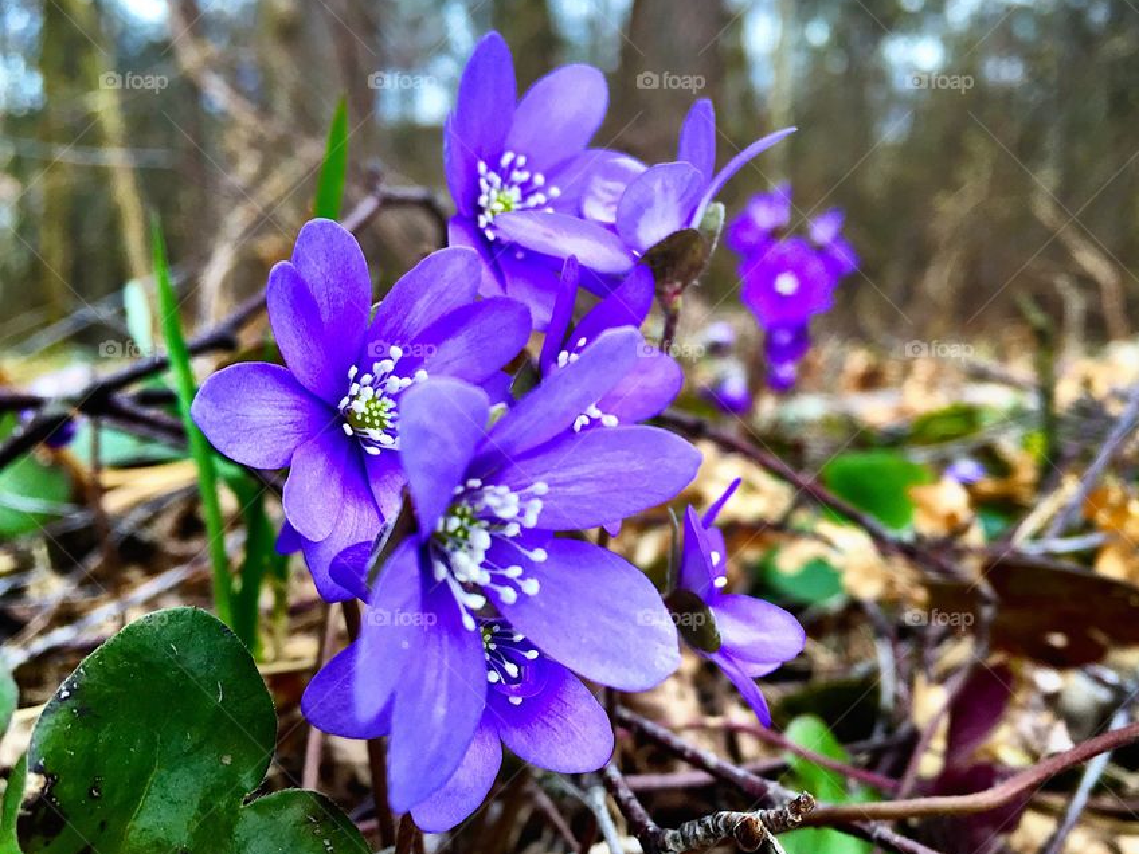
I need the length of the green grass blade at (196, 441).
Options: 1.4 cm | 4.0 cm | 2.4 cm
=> 4.0 cm
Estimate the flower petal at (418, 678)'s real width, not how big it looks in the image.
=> 0.8 cm
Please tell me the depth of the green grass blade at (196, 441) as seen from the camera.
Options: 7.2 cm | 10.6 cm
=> 10.6 cm
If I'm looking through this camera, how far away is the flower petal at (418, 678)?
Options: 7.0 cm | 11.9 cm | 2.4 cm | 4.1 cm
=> 7.0 cm
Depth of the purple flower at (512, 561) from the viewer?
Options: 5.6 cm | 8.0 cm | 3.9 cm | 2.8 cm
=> 8.0 cm
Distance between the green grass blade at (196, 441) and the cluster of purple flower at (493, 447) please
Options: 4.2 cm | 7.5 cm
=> 4.2 cm
